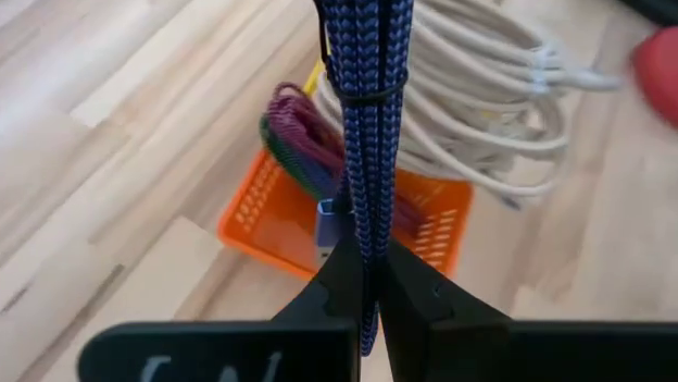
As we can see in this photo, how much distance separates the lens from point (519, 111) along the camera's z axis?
0.192m

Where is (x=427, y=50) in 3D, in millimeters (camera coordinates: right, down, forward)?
(44, -70, 174)

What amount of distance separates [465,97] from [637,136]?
375 mm

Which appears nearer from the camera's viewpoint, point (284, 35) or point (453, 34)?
point (453, 34)

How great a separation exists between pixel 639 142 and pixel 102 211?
1.838 ft

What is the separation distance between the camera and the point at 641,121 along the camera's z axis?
16.91 inches

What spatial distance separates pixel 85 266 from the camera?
24.2 cm

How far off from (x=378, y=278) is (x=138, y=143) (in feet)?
0.849

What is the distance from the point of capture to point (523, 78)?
178mm

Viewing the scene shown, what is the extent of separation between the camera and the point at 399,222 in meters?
0.285

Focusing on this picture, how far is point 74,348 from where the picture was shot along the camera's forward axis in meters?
0.225

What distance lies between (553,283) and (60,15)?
49.4cm

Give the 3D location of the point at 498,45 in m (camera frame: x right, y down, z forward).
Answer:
(0.080, -0.073, 0.175)

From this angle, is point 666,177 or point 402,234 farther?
point 666,177

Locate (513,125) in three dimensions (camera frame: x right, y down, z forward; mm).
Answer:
(101, -38, 204)

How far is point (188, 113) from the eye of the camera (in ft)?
0.963

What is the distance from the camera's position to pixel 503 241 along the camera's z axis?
0.328m

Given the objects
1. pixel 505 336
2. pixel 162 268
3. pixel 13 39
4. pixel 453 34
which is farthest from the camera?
pixel 13 39

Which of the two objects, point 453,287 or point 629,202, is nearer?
point 453,287

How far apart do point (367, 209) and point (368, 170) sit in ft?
0.033

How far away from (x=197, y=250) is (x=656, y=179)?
1.621 feet

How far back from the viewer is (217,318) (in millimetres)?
249

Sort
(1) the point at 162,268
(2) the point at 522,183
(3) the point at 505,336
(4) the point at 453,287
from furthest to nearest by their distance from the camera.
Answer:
1. (2) the point at 522,183
2. (1) the point at 162,268
3. (4) the point at 453,287
4. (3) the point at 505,336
